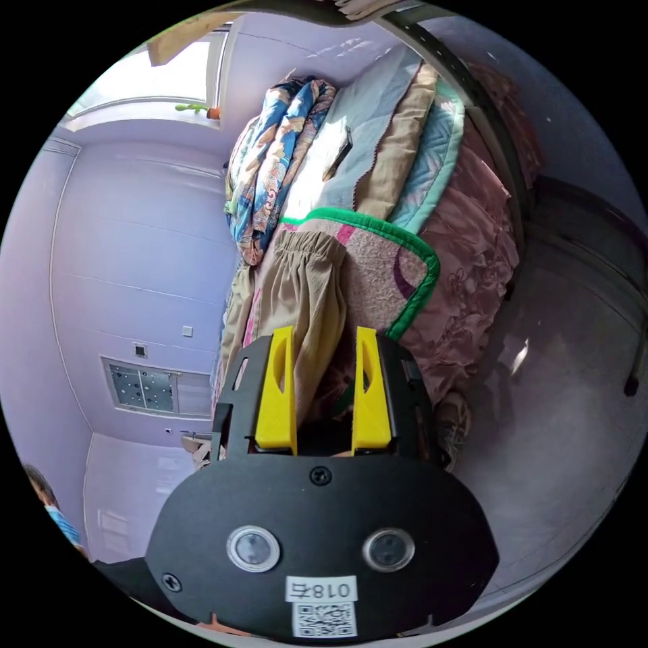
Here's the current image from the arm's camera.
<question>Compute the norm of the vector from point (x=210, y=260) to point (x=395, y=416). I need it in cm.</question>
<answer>approximately 163.7 cm</answer>
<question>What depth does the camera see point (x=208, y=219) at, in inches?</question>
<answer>approximately 44.7 in</answer>
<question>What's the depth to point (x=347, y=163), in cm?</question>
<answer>approximately 18.9 cm</answer>
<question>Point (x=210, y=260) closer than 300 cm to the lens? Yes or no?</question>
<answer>yes</answer>
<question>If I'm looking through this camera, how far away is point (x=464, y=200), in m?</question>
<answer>approximately 0.144 m</answer>
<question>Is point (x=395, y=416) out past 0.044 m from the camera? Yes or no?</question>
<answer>yes</answer>
